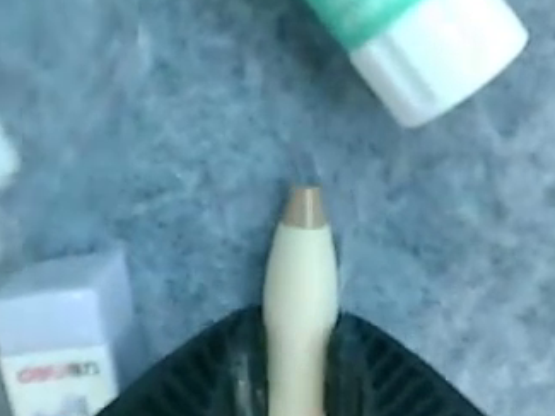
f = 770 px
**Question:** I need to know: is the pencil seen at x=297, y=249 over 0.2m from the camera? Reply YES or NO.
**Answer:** NO

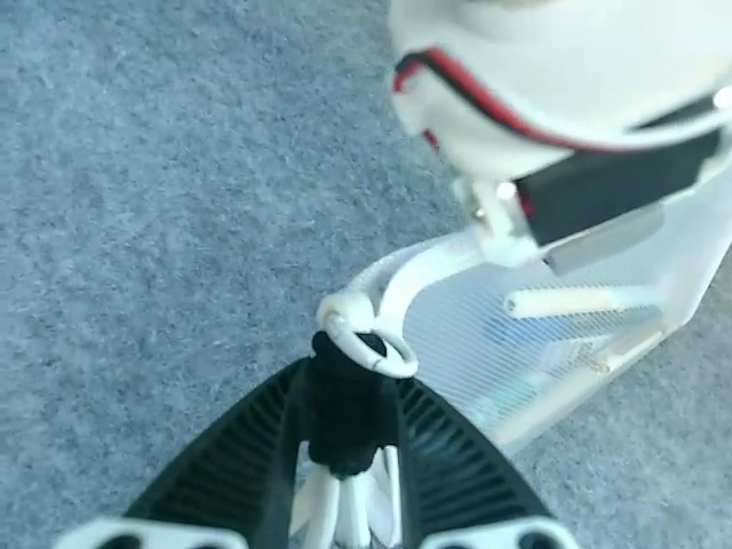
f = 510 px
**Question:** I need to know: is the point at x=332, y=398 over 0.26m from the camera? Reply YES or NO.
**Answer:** NO

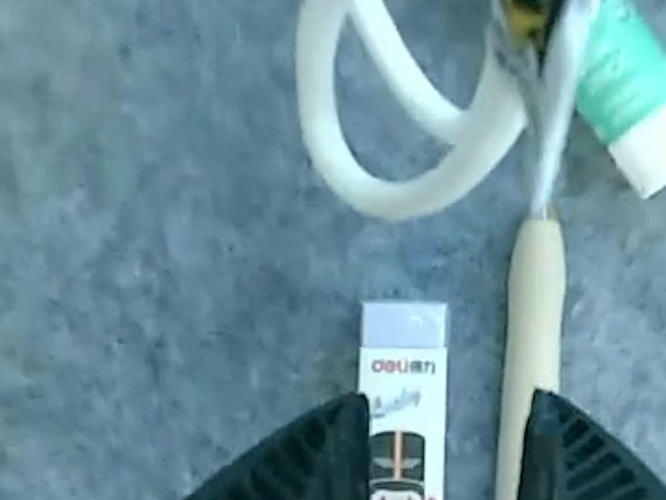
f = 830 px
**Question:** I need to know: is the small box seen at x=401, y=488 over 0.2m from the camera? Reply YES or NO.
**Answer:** NO

